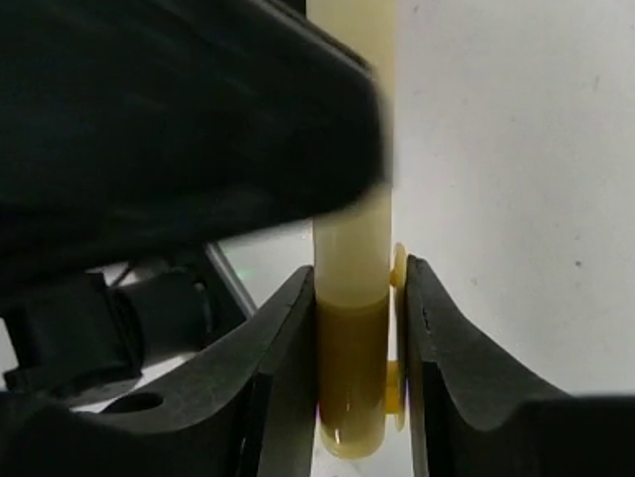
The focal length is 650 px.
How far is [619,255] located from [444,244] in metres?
0.09

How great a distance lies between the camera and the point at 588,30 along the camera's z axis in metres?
0.23

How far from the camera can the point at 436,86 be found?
295 millimetres

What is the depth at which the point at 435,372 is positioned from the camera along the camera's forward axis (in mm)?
84

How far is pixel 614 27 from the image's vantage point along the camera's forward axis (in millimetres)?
222

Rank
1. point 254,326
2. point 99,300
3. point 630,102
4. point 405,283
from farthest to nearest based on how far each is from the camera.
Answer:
point 99,300
point 630,102
point 405,283
point 254,326

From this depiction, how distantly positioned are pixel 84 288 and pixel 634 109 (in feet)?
1.16

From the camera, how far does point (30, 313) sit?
1.377ft

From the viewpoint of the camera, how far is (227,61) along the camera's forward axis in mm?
52

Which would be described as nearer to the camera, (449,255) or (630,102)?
(630,102)

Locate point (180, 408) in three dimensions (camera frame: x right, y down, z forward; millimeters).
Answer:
(-14, 18, 73)

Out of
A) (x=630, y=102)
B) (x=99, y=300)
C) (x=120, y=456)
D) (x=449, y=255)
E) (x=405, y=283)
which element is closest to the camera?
(x=120, y=456)

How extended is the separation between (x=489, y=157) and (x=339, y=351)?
0.18 meters

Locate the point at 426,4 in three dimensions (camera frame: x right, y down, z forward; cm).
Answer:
(5.0, -10.7, 28.8)

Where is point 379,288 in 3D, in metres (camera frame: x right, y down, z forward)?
(0.011, 0.009, 0.119)

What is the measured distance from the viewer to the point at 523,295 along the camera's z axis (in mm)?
282

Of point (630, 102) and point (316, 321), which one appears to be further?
point (630, 102)

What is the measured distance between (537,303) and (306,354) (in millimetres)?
185

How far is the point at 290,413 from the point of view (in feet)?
0.34

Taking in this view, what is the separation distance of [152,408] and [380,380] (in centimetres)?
6.4

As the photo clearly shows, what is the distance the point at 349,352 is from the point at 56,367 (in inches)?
13.09

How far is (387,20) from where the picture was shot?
99 millimetres

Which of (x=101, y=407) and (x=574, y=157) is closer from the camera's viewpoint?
(x=574, y=157)
